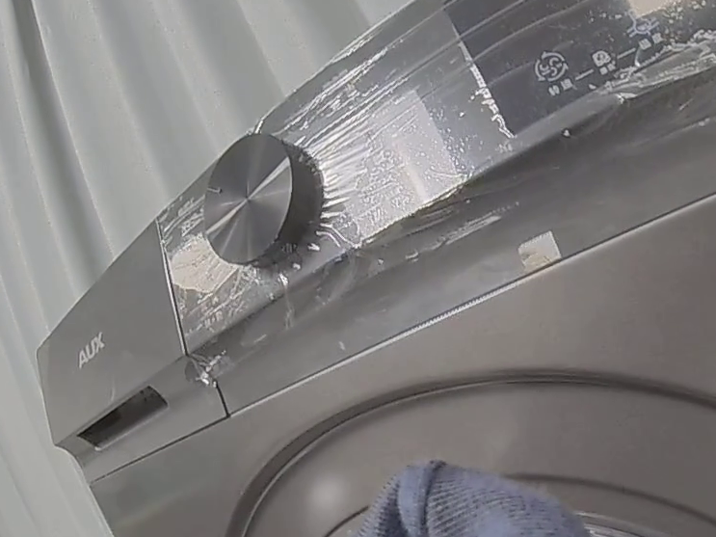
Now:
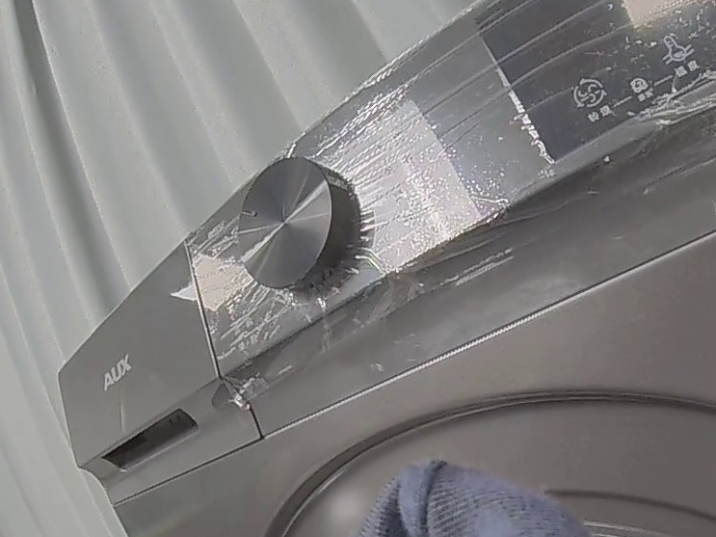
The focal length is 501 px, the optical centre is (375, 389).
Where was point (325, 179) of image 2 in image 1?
[288, 155]
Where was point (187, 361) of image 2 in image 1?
[156, 337]
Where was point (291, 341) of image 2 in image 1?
[254, 318]
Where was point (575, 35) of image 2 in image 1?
[539, 8]
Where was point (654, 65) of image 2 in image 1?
[618, 37]
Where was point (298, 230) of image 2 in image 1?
[261, 206]
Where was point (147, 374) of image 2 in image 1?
[120, 351]
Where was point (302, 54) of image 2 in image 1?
[293, 37]
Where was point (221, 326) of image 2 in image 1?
[188, 302]
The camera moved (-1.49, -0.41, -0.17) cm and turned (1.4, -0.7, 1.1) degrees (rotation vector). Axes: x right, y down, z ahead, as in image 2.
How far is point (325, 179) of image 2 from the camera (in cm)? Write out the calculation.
Same point in image 1: (288, 155)
Lens distortion: too large to triangulate
Estimated depth ≈ 20.1 cm
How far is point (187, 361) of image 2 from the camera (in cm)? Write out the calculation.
Same point in image 1: (156, 337)
Lens distortion: too large to triangulate
Estimated depth ≈ 27.8 cm
